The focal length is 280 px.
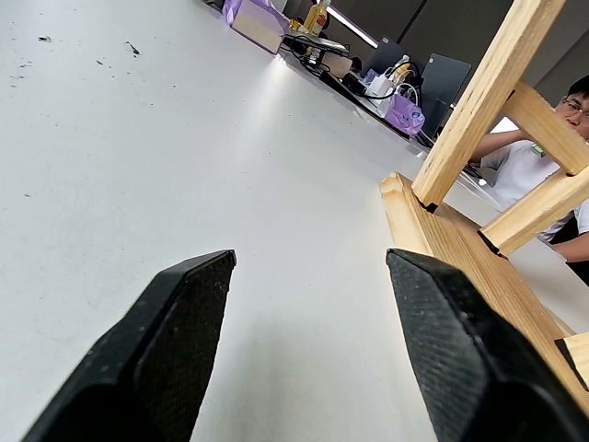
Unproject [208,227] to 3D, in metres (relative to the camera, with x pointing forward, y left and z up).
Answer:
(0.127, 0.044, 0.005)

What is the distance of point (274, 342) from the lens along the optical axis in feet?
0.344

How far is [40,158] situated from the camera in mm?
107

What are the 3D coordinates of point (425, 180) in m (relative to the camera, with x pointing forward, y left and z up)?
(0.257, -0.111, 0.053)

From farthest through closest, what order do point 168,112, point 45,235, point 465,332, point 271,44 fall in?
point 271,44, point 168,112, point 45,235, point 465,332

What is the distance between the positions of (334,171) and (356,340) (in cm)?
17.7

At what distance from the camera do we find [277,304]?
118mm

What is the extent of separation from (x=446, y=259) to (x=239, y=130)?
0.178 meters

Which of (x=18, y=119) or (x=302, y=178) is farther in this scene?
(x=302, y=178)

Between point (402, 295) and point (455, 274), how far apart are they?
25mm

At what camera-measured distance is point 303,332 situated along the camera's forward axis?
115 mm

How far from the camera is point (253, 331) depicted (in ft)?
0.339

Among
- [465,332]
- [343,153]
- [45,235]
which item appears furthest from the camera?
[343,153]

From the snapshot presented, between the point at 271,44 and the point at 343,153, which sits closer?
the point at 343,153

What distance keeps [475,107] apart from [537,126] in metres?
0.060

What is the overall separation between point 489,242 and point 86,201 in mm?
327

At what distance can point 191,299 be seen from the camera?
68 mm

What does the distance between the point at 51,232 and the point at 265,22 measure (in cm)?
57.9

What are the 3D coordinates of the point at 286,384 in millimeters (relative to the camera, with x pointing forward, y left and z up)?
(96, 6, -50)

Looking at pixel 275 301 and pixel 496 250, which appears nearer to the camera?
pixel 275 301

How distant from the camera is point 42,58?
0.485 ft

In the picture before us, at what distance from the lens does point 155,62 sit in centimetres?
22.1

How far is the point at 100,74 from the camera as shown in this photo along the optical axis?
0.167m
